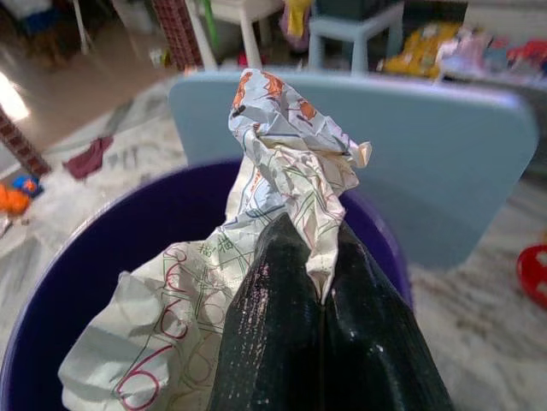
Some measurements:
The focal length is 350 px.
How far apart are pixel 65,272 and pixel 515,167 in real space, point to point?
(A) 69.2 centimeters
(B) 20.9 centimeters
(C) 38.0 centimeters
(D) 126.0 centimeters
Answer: C
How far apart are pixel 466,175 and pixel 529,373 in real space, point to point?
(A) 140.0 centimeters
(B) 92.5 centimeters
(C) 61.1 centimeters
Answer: C
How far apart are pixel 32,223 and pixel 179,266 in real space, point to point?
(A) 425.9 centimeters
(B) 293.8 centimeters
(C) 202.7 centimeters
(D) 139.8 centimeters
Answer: D
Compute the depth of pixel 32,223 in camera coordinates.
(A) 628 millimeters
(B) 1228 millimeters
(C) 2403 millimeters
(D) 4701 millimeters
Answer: B
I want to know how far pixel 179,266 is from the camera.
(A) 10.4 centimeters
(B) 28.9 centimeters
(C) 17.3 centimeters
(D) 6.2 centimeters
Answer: A
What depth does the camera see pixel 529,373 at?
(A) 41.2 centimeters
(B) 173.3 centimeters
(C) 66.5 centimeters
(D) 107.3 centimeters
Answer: C
